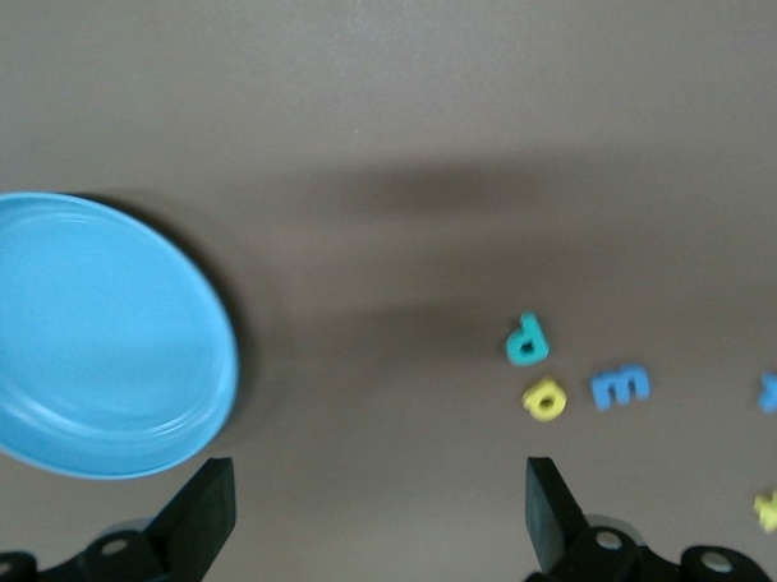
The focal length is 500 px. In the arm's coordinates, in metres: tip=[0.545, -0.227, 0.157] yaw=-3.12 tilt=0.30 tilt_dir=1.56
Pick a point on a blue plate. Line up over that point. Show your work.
Blue plate: at (102, 340)
Spot straight below the gripper: (398, 283)
Offset right in the picture ≈ -0.194 m
Offset up in the picture ≈ -0.034 m
Picture right, in the arm's axes = (cos(yaw), sin(yaw)) = (cos(-3.12), sin(-3.12)) = (-1.000, -0.022)
Picture up, in the arm's axes = (-sin(yaw), cos(yaw)) = (0.022, -1.000)
Move = offset right × picture right + offset up × picture up = -0.194 × (-1.000, -0.022) + (-0.034) × (0.022, -1.000) = (0.193, 0.038) m
Goal = tip + move = (0.545, -0.227) + (0.193, 0.038) = (0.738, -0.189) m
Length of the move = √(0.193² + 0.038²) = 0.197 m
Lined up before moving (within 0.02 m)? 0.197 ≥ 0.02, so no
